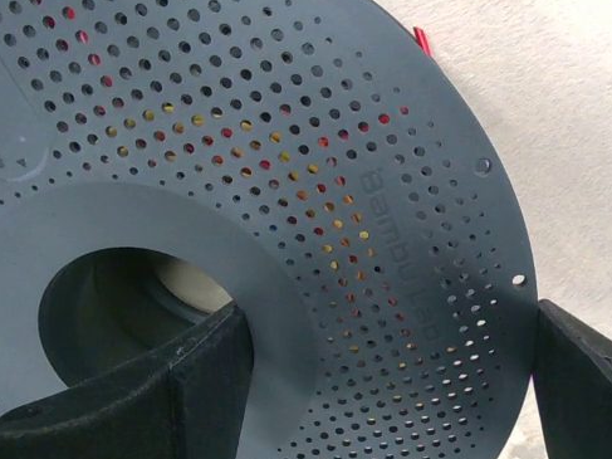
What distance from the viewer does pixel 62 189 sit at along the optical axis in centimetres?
13.3

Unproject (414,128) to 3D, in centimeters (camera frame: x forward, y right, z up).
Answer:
(11.5, 2.3, 2.1)

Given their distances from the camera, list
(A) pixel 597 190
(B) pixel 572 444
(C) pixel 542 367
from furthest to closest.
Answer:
(A) pixel 597 190 > (C) pixel 542 367 > (B) pixel 572 444

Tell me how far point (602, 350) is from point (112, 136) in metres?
0.110

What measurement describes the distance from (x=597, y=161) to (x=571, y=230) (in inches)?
1.05

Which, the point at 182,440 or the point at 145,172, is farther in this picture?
the point at 145,172

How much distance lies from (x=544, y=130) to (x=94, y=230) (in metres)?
0.140

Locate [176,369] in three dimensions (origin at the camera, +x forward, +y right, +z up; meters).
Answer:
(0.099, -0.022, -0.024)

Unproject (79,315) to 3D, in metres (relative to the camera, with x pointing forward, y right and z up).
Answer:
(0.162, -0.062, -0.024)

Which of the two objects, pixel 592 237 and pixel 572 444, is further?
pixel 592 237

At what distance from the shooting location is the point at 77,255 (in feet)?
0.460

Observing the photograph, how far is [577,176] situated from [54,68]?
0.517 feet

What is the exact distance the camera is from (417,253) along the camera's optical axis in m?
0.123

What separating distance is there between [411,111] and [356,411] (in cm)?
7.9

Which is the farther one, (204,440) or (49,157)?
(49,157)

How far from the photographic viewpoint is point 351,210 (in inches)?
4.83

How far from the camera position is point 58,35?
0.120 meters

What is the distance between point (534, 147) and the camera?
0.179m

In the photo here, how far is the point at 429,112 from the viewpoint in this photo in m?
0.112

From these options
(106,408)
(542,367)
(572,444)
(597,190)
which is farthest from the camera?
(597,190)

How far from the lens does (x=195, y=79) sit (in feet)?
0.388

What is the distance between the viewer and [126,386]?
91mm

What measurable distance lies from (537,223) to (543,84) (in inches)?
1.93
